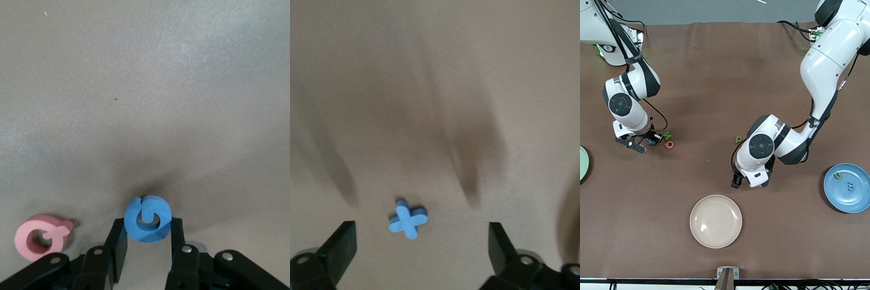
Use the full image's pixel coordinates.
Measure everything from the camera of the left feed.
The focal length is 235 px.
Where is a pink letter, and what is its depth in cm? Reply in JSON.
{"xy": [42, 237], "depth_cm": 15.8}
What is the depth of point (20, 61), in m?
0.144
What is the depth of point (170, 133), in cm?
15.6
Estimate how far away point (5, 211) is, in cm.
16.2
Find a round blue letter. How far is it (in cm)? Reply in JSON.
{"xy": [147, 219], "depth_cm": 14.6}
